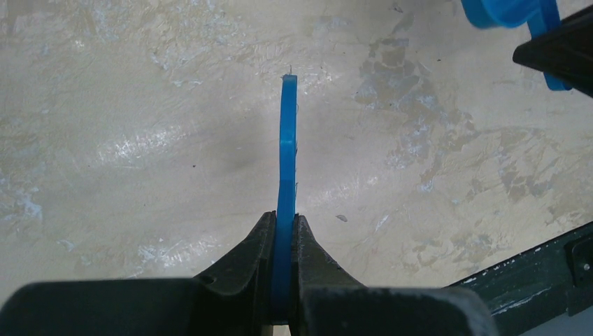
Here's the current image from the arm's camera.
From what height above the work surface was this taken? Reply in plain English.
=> It's 12.3 inches up.
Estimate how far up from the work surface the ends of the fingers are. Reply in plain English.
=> The drop is 6.8 inches.
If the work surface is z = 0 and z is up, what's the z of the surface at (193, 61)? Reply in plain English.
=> It's 0.0 inches up.
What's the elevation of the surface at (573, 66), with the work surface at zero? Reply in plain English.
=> It's 5.6 inches up.
